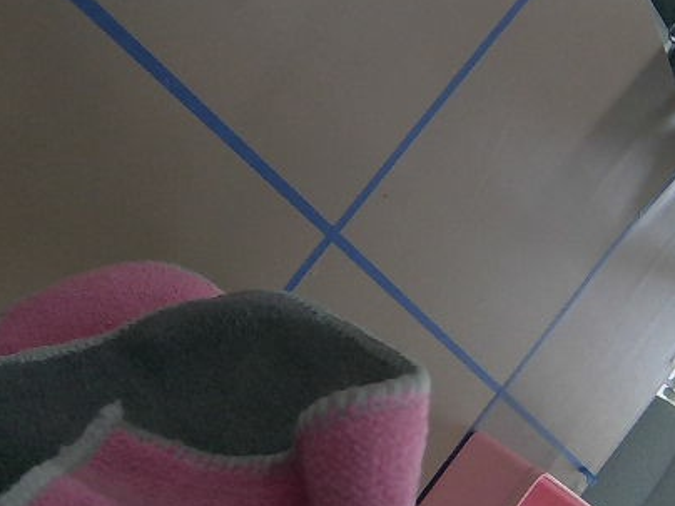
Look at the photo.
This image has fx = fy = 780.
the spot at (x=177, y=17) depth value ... 501 millimeters.
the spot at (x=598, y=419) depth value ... 1172 millimeters.
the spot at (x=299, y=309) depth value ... 200 millimeters.
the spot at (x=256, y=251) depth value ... 626 millimeters.
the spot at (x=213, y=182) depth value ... 571 millimeters.
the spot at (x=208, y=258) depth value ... 599 millimeters.
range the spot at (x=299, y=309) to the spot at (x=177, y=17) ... 357 millimeters.
